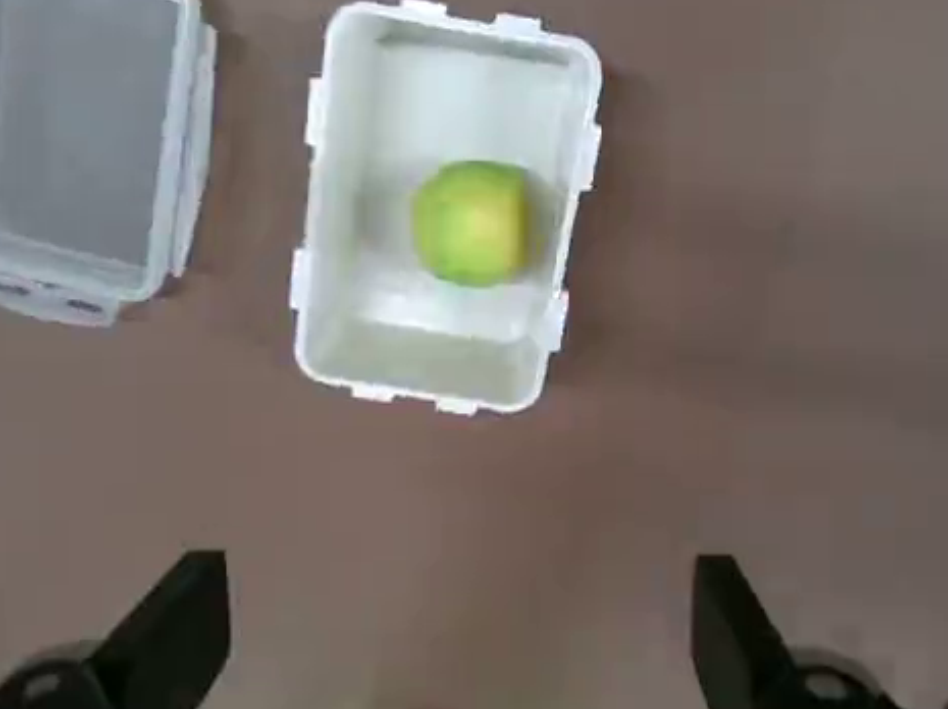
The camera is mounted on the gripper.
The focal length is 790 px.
open gripper how much for the green apple at pixel (474,225)? 74 millimetres
Depth reading at the green apple at pixel (474,225)? 483 millimetres
